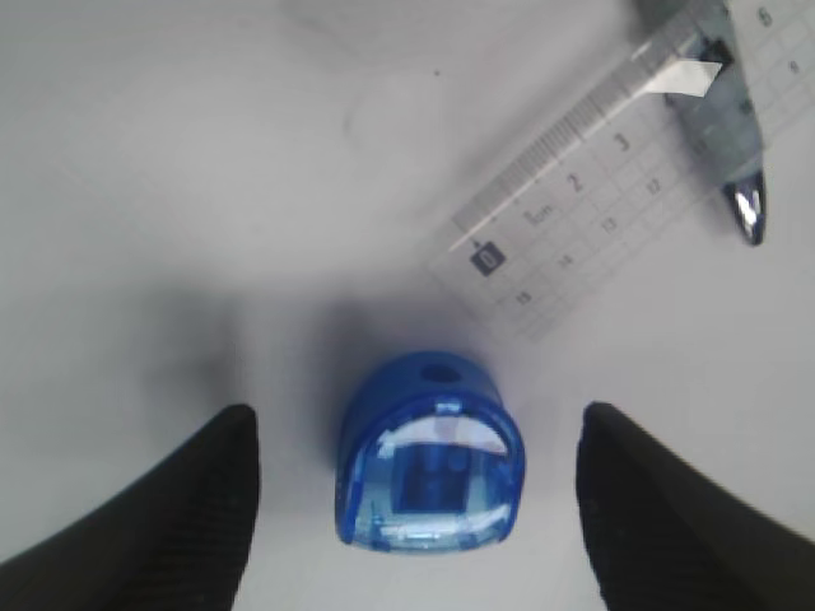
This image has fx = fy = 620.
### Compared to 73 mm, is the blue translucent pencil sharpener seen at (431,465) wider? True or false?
False

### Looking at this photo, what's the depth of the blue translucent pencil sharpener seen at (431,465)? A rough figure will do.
0.12 m

